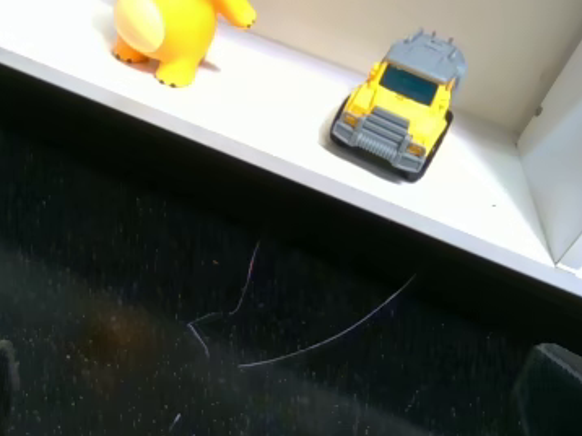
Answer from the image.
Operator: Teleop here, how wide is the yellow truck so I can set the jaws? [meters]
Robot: 0.054 metres
